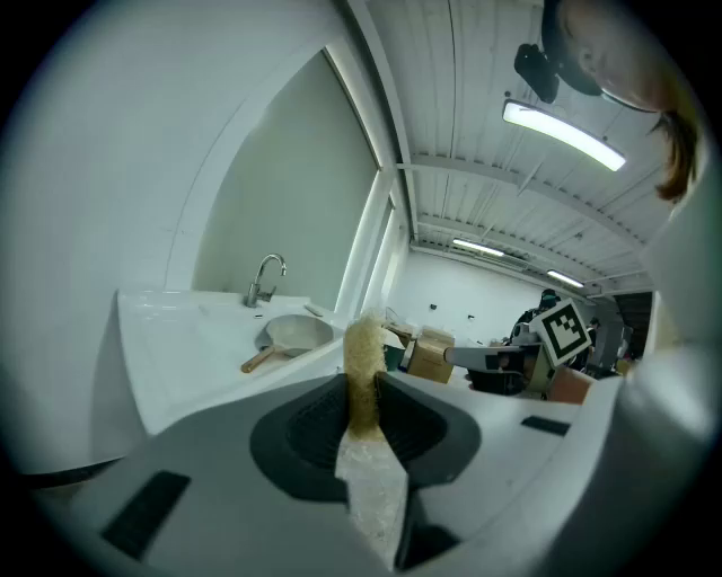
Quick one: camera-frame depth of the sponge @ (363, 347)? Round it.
0.1 m.
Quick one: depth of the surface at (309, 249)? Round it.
1.3 m.
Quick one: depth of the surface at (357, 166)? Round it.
1.5 m.
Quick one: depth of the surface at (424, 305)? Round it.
4.4 m.
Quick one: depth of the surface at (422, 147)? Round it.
1.8 m.
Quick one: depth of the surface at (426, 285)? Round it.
4.4 m.
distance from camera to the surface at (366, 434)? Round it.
0.1 m.
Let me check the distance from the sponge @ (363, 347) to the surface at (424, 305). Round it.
4.6 m.
